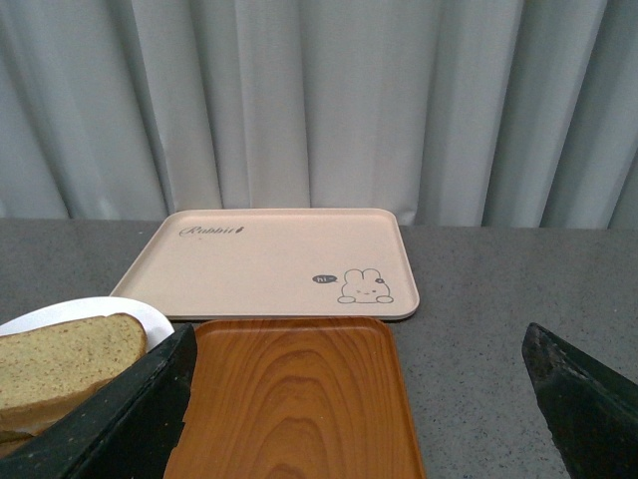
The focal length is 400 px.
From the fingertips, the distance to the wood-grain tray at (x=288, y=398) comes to 29.5 centimeters.
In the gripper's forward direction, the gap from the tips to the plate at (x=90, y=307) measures 26.7 centimeters.
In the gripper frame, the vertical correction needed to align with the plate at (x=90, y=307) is 21.1 centimeters down.
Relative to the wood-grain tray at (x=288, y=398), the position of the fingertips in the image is higher.
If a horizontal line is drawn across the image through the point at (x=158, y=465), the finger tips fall above it.
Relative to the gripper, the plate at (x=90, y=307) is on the left.
